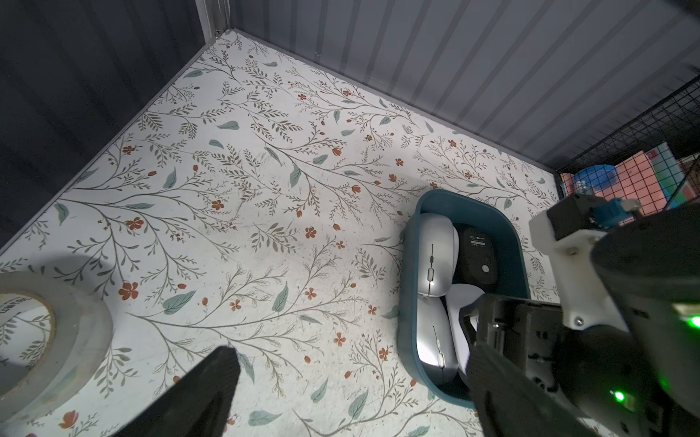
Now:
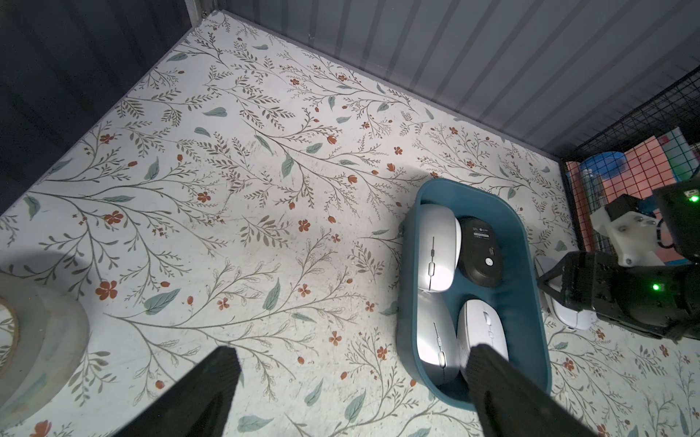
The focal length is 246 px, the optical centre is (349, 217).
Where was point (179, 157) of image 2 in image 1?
[195, 168]
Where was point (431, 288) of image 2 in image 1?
[430, 293]
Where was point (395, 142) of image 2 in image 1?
[396, 154]
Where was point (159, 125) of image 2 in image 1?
[177, 137]
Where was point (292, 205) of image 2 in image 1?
[299, 213]
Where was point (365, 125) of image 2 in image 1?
[368, 137]
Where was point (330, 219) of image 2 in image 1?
[335, 226]
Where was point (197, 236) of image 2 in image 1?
[211, 241]
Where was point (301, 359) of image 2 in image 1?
[307, 359]
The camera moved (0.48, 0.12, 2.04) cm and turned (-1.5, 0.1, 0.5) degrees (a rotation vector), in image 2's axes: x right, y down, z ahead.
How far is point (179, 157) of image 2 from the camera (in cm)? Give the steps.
In image 1: (195, 168)
Lens distortion: small
Corrected for the turn = (195, 168) rotated by (1.5, -0.1, -0.5) degrees = (193, 163)
Parallax in x = 193 − 179 = 14 px
Pixels from centre = 193 − 349 = -156 px
Depth = (focal length × move right − pixels from centre × move ahead) ÷ parallax = (246 × 0.48 − (-156) × 2.04) ÷ 14 = (118.08 − (-318.24)) ÷ 14 = 436.32 ÷ 14 = 31.2 cm
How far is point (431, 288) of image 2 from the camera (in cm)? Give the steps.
In image 1: (430, 293)
Lens distortion: small
Corrected for the turn = (430, 293) rotated by (1.5, -0.1, -0.5) degrees = (430, 285)
Parallax in y = 285 − 288 = -3 px, too small to triangulate
Estimated depth ≈ 29.7 cm
